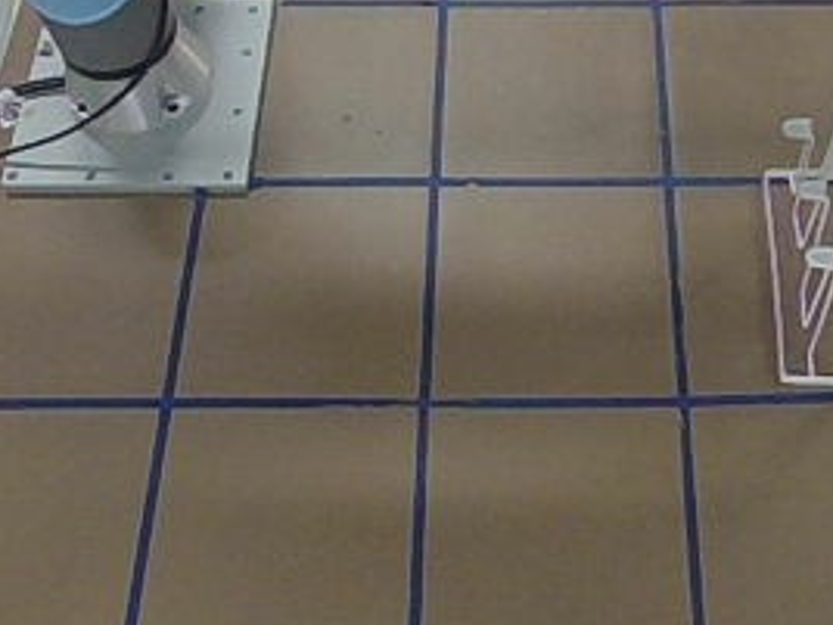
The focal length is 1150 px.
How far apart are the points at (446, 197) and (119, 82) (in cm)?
34.0
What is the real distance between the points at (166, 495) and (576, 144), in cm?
52.6
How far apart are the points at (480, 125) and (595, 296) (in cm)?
23.5
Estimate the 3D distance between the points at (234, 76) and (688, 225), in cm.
50.9
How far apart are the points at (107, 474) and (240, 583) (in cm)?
16.4
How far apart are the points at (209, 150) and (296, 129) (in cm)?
9.3
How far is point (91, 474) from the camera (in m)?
1.030
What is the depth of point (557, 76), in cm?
124.9
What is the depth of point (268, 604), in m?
0.975
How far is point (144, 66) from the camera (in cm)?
112.4
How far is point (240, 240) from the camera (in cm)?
114.8
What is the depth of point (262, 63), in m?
1.249
